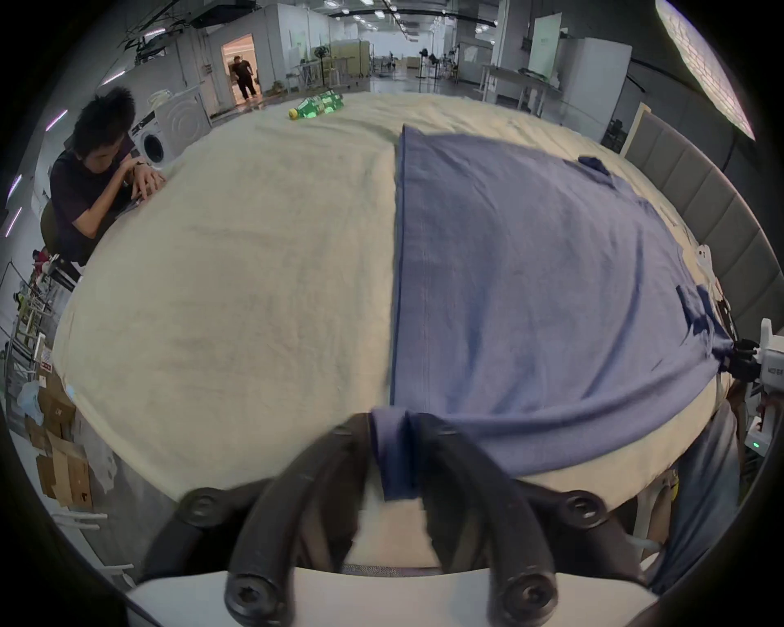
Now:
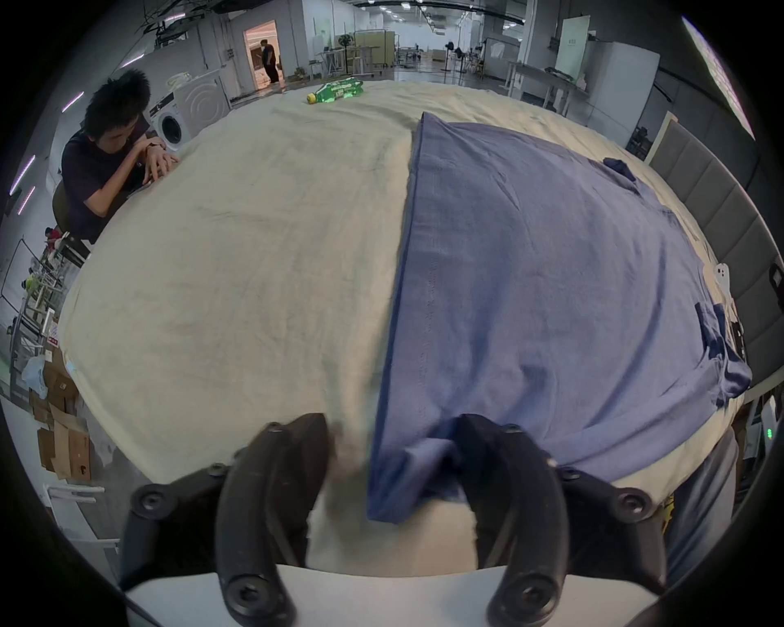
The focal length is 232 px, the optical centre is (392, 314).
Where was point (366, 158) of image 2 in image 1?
[354, 174]
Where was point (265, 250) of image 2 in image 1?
[268, 265]
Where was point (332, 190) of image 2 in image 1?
[326, 206]
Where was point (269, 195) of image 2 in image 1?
[265, 213]
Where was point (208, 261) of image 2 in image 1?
[211, 278]
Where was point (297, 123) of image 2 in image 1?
[282, 140]
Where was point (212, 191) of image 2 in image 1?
[206, 210]
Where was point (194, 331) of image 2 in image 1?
[204, 346]
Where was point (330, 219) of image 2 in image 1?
[327, 234]
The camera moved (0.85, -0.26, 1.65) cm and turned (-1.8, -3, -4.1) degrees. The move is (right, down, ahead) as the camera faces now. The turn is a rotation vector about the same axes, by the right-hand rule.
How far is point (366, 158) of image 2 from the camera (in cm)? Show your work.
Same point in image 1: (354, 174)
Lens distortion: too large to triangulate
Depth by eye ≈ 21.7 cm
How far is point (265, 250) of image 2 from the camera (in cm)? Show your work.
Same point in image 1: (268, 265)
Lens distortion: too large to triangulate
Depth by eye ≈ 16.0 cm
